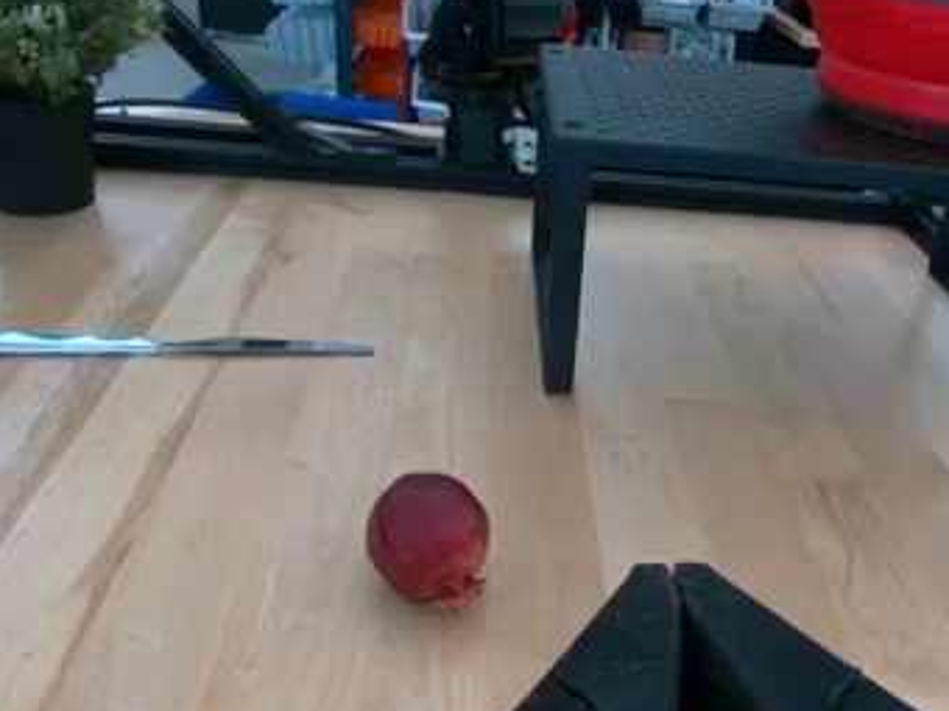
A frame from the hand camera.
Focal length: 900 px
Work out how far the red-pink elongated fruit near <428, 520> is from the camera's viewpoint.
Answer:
12.9 in.
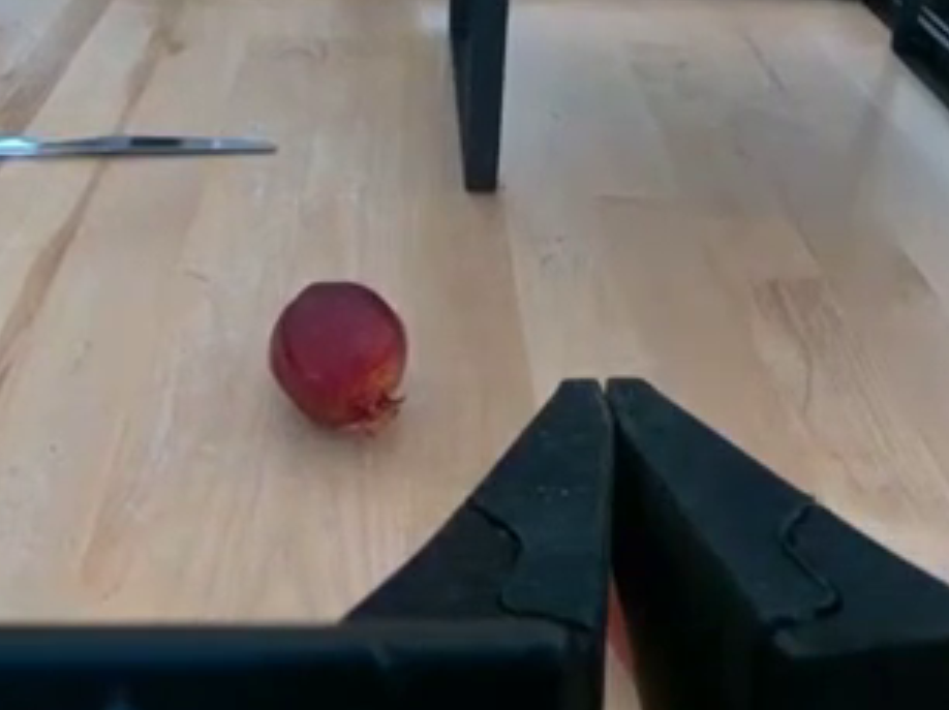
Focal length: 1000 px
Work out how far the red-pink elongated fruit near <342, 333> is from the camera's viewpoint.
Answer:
13.0 in.
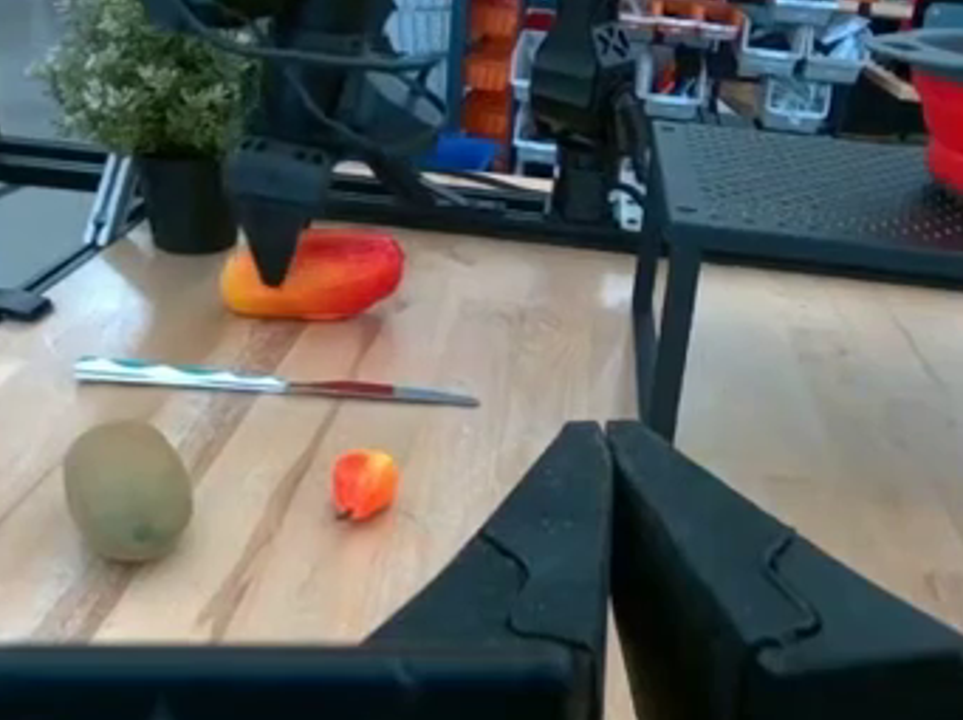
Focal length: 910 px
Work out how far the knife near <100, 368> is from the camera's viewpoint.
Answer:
20.3 in.
